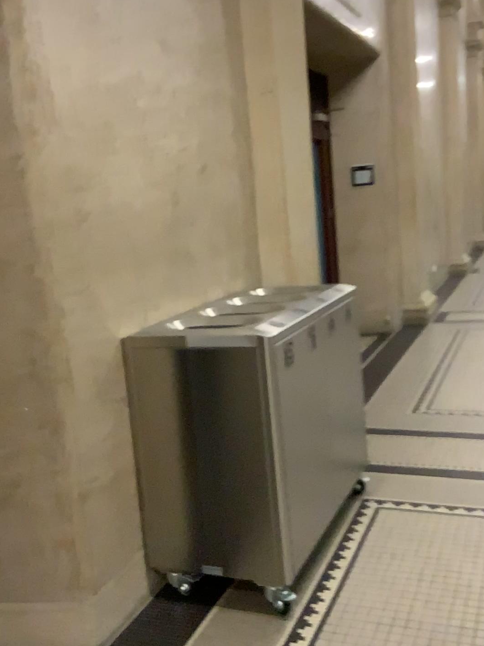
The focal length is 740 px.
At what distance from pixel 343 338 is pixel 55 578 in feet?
4.93

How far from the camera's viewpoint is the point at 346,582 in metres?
2.77

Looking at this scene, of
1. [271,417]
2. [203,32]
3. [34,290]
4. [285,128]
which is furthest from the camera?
[285,128]

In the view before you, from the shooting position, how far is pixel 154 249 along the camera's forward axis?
2921 millimetres

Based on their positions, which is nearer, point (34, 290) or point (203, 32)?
point (34, 290)

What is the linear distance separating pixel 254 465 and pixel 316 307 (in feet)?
2.31

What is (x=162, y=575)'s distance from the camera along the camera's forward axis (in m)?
2.85

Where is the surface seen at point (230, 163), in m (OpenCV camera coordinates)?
(-0.06, -0.79, 3.65)

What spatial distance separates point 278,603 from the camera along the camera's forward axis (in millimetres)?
2650

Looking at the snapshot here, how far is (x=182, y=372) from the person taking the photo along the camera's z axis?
103 inches

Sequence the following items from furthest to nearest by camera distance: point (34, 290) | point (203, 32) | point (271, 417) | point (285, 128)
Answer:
point (285, 128), point (203, 32), point (271, 417), point (34, 290)

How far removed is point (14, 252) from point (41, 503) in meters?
0.82

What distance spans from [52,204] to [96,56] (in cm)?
61

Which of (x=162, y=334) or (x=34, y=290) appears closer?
(x=34, y=290)

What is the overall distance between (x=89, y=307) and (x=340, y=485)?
1421 millimetres

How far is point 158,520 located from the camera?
2.82m

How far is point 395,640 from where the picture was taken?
2.40 meters

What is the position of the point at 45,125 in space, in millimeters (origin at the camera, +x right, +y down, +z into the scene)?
(-611, -614, 2277)

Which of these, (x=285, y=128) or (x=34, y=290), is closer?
(x=34, y=290)

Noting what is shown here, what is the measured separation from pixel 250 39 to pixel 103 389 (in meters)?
2.12

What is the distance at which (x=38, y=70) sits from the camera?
88.5 inches

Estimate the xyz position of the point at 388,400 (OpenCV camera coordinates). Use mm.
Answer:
(985, 518, 4964)

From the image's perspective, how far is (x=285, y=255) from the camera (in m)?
4.04
